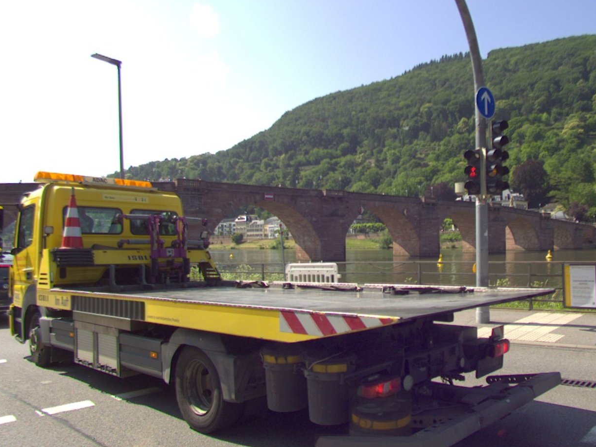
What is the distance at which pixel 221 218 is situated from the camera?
8.10 meters

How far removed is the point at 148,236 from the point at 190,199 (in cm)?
97

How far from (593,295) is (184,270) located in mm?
7793

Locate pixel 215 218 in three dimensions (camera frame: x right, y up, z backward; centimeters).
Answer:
(-130, 7, -802)

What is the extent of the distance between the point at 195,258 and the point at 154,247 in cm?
60

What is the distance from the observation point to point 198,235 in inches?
302

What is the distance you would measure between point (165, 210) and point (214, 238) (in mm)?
971

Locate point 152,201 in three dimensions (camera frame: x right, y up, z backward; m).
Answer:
(-2.19, 0.31, -7.78)

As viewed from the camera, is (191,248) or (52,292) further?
(191,248)

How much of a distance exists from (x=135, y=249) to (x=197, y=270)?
0.91 m

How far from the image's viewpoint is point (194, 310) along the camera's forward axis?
753 centimetres

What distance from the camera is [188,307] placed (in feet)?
24.5

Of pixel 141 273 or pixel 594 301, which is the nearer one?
pixel 141 273

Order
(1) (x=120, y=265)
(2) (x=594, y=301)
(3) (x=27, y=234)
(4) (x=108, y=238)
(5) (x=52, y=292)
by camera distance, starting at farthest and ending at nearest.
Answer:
(2) (x=594, y=301), (3) (x=27, y=234), (4) (x=108, y=238), (1) (x=120, y=265), (5) (x=52, y=292)

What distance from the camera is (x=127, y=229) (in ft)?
24.9

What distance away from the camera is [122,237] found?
24.3 feet

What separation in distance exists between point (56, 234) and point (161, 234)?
4.79 feet

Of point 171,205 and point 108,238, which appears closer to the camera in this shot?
point 108,238

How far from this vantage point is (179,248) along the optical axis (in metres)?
7.53

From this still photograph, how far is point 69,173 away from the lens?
8019 mm

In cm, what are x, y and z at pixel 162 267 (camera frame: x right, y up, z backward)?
(-199, -65, -756)

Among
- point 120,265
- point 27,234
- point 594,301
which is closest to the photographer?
point 120,265

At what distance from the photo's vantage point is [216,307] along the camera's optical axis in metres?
8.08
